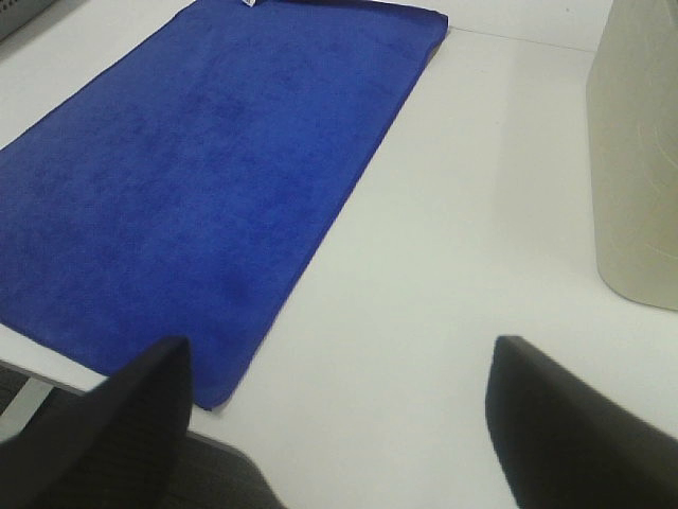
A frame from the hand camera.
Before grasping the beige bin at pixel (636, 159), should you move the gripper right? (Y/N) Y
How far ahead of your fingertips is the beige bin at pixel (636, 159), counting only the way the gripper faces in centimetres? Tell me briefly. About 26.9 centimeters along the axis.
